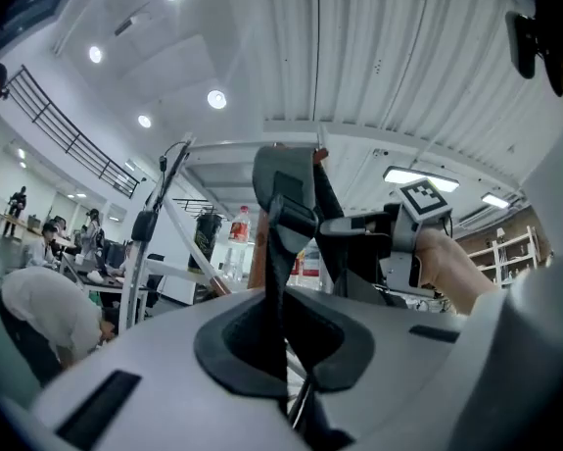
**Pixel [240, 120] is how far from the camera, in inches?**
42.6 inches

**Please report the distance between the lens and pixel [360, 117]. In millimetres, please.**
1109 millimetres

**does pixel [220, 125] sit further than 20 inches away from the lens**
yes

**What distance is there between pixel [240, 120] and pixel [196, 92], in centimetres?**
56.1 centimetres

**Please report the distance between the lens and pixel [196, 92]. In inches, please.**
37.9 inches

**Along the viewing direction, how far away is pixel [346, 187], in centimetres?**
229.3 centimetres

